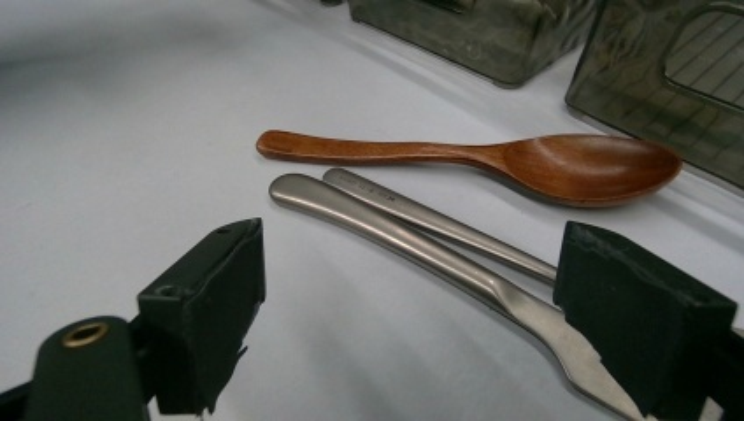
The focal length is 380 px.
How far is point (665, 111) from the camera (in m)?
0.160
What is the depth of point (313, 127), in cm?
20.6
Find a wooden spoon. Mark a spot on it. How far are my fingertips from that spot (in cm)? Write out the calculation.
Where the fingertips would meet: at (401, 240), depth ≈ 11.2 cm
Wooden spoon: at (492, 158), depth ≈ 16.5 cm
Forward = object depth - fingertip depth = 16.5 - 11.2 = 5.3 cm
Right of the fingertips ≈ 4.4 cm
Down from the fingertips ≈ -3.1 cm
Distance = √(forward² + right² + down²) = √(5.3² + 4.4² + (-3.1)²) = 7.6 cm
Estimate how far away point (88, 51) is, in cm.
28.5
